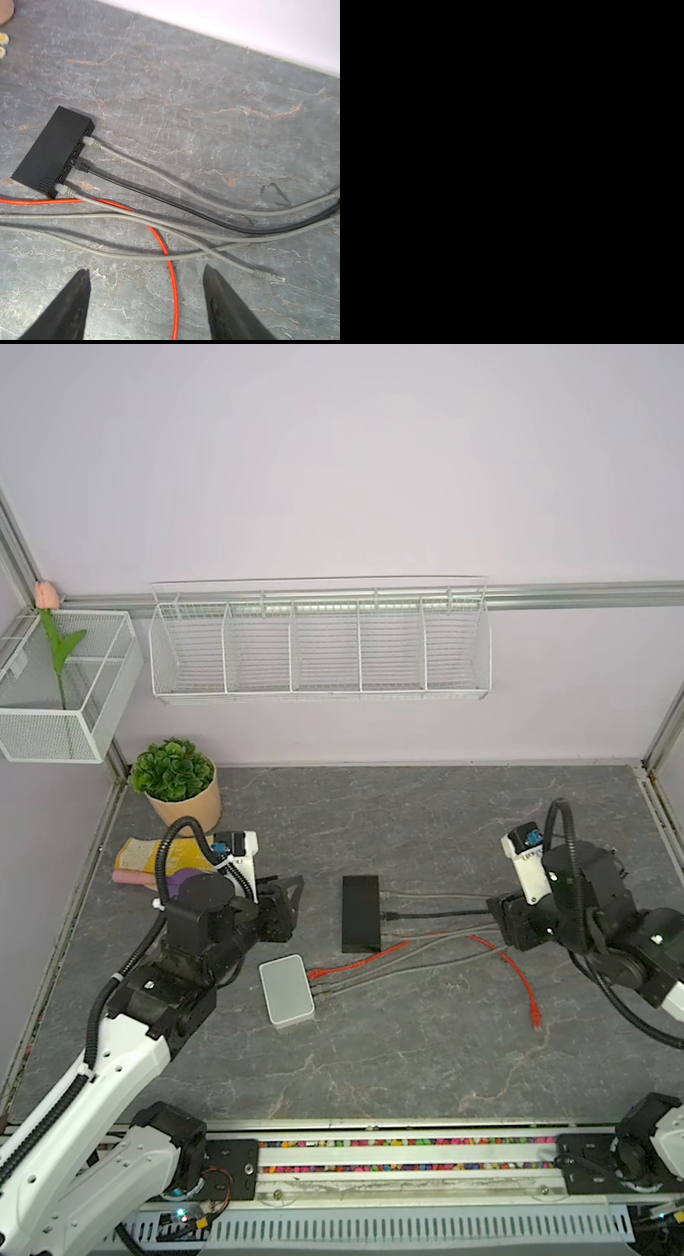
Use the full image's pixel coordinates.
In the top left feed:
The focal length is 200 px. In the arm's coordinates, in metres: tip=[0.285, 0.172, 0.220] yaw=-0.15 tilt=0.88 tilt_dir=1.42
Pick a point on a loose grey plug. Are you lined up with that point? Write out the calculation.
Loose grey plug: pixel (261, 275)
Where the gripper would land if it went straight down: (144, 265)
Offset right in the image ≈ 0.160 m
Offset up in the image ≈ -0.011 m
Image right, in the arm's axes = (cos(yaw), sin(yaw)) = (cos(-0.15), sin(-0.15)) = (0.989, -0.149)
Image up, in the arm's axes = (-sin(yaw), cos(yaw)) = (0.149, 0.989)
Move = offset right * image right + offset up * image up = 0.160 * (0.989, -0.149) + (-0.011) * (0.149, 0.989) = (0.157, -0.035) m
New position = tip + move = (0.285, 0.172) + (0.157, -0.035) = (0.442, 0.137) m
Distance to move = sqrt(0.157^2 + (-0.035)^2) = 0.161 m
Lined up (within 0.02 m)? 0.161 >= 0.02, so no
